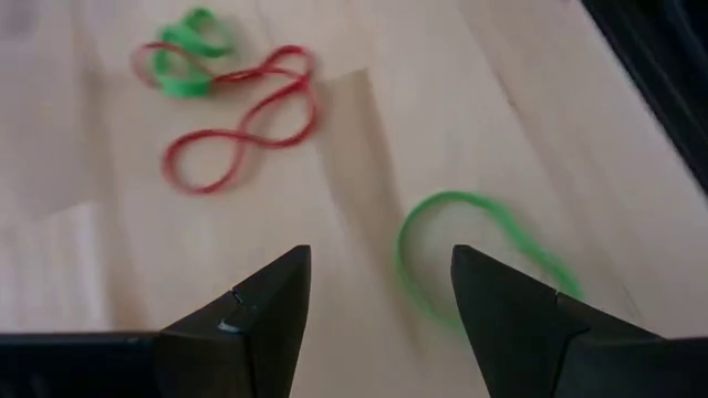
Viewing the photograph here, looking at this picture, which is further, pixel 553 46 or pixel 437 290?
pixel 553 46

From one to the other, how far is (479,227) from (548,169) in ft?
0.117

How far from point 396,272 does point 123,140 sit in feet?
0.409

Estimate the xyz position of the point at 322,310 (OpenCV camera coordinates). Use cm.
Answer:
(-1.2, 3.8, 12.6)

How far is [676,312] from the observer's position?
0.120m

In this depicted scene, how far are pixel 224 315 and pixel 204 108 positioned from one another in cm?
11.3

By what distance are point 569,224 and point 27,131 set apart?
0.734ft

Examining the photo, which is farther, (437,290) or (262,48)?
(262,48)

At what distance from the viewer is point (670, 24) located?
0.150 m

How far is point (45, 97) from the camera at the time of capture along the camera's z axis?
15.7 centimetres

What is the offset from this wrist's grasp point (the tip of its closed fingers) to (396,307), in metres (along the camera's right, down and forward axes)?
(0.004, 0.018, 0.015)

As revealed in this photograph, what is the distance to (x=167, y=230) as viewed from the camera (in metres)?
0.137

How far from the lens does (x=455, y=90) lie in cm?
14.7

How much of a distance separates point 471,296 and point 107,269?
0.428ft

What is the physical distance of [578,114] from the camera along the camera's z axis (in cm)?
14.1

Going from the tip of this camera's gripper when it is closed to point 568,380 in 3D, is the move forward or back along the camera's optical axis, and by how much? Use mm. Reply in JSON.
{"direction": "back", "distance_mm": 50}

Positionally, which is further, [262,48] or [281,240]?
[262,48]

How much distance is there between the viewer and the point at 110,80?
0.157 metres

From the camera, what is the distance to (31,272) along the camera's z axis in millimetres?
135

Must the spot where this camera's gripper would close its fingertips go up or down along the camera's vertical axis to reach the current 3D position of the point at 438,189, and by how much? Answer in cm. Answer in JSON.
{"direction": "up", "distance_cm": 2.4}

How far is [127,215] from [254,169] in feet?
0.173

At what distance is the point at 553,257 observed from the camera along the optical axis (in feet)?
0.416

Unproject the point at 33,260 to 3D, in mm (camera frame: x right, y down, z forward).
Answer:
(-124, 22, 136)

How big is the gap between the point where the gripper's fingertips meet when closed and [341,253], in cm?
2.7

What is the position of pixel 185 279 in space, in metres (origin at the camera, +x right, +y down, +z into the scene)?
(-0.063, 0.028, 0.131)
